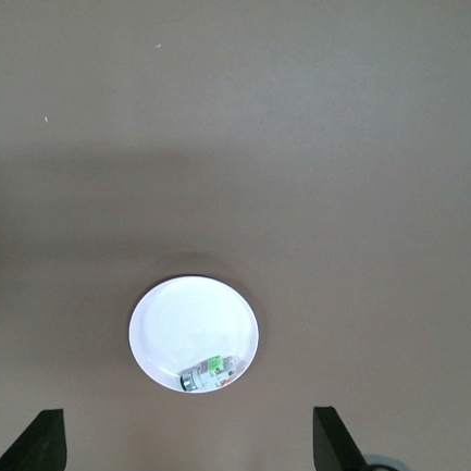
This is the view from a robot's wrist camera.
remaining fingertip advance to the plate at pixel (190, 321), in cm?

43.7

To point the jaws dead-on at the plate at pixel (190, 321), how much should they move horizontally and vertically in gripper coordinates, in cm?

left: 2.2, down: 7.6

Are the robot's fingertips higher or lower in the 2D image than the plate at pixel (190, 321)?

lower

